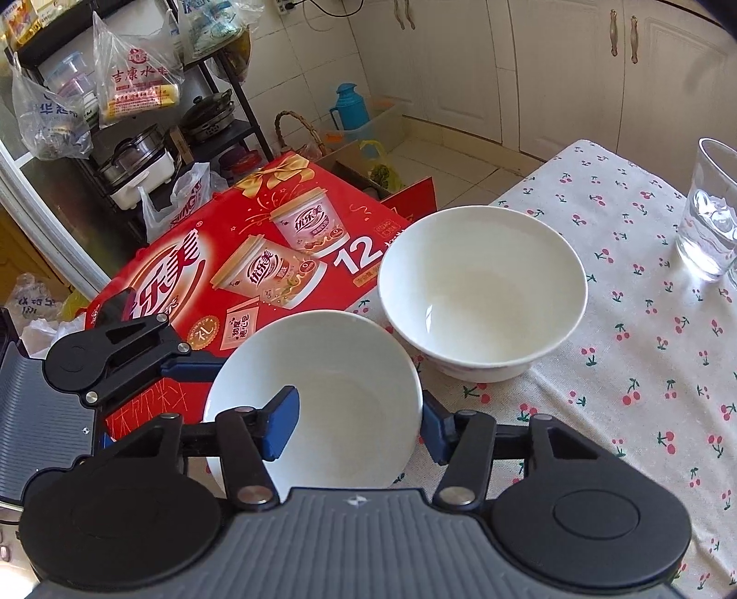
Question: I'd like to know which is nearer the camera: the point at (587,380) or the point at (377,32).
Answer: point at (587,380)

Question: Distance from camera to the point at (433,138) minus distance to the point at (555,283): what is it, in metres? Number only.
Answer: 1.208

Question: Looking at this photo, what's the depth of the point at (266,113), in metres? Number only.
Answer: 1.275

